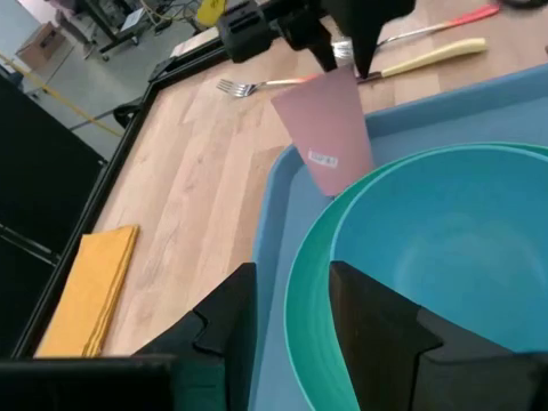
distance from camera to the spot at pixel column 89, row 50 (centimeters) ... 467.5
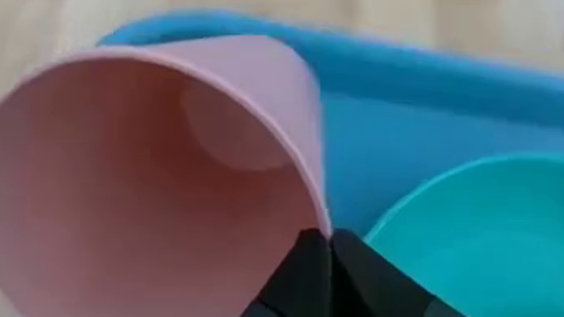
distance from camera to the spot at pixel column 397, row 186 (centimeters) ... 24.9
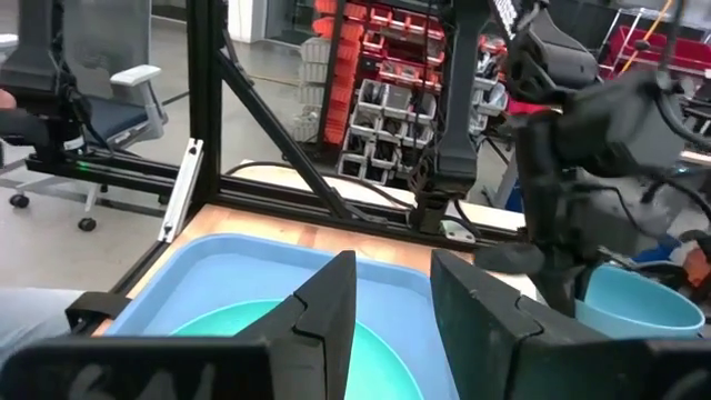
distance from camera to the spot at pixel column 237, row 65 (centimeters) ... 47.9
